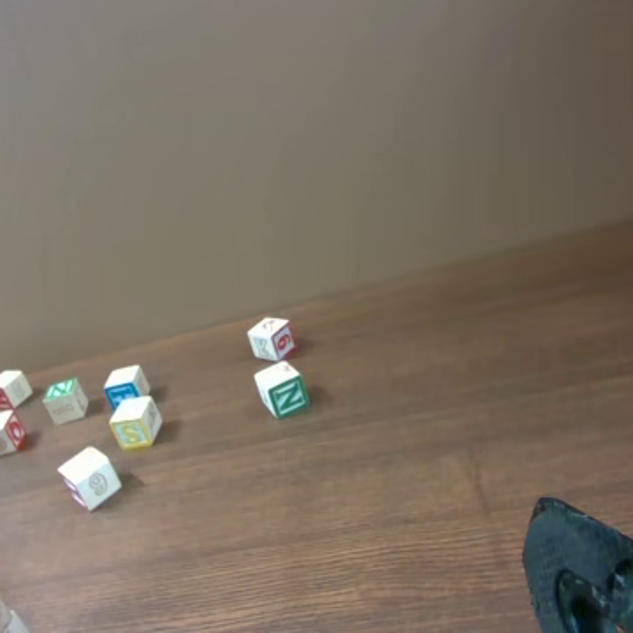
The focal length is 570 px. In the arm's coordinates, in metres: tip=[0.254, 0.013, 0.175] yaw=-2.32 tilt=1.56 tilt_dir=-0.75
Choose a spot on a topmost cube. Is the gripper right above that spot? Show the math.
Topmost cube: pixel (269, 334)
Going straight down, the gripper lands: below the image
Error right in the image ≈ -0.031 m
Error up in the image ≈ 0.402 m
Image right, in the arm's axes = (cos(yaw), sin(yaw)) = (cos(-2.32), sin(-2.32)) = (-0.681, -0.732)
Image up, in the arm's axes = (-sin(yaw), cos(yaw)) = (0.732, -0.681)
Move = error right × image right + error up × image up = -0.031 × (-0.681, -0.732) + 0.402 × (0.732, -0.681) = (0.315, -0.251) m
Target = tip + move = (0.254, 0.013) + (0.315, -0.251) = (0.569, -0.238) m
Distance to move = √(0.315² + (-0.251)²) = 0.403 m
Lined up (within 0.02 m)? 0.403 ≥ 0.02, so no
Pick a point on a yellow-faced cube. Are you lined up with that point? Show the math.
Yellow-faced cube: pixel (138, 421)
Going straight down, the gripper lands: below the image
Error right in the image ≈ -0.146 m
Error up in the image ≈ 0.314 m
Image right, in the arm's axes = (cos(yaw), sin(yaw)) = (cos(-2.32), sin(-2.32)) = (-0.681, -0.732)
Image up, in the arm's axes = (-sin(yaw), cos(yaw)) = (0.732, -0.681)
Move = error right × image right + error up × image up = -0.146 × (-0.681, -0.732) + 0.314 × (0.732, -0.681) = (0.329, -0.107) m
Target = tip + move = (0.254, 0.013) + (0.329, -0.107) = (0.583, -0.094) m
Distance to move = √(0.329² + (-0.107)²) = 0.346 m
Lined up (within 0.02 m)? 0.346 ≥ 0.02, so no
